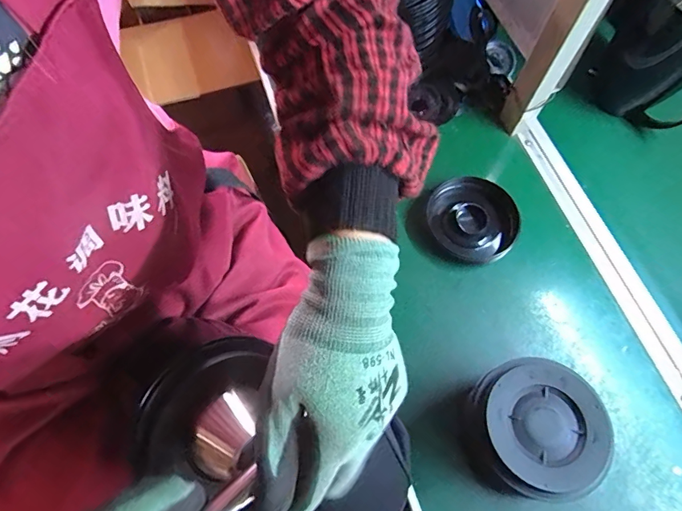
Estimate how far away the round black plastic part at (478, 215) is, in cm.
56.6
